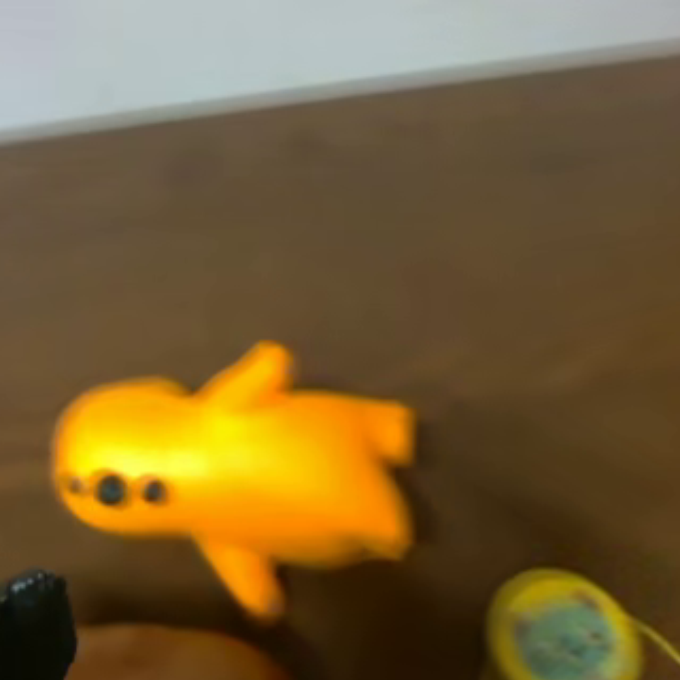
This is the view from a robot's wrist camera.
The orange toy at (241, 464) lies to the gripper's left.
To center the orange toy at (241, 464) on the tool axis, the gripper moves 5.3cm to the left and 5.7cm down.
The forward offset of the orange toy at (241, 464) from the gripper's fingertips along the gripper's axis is 13.8cm.
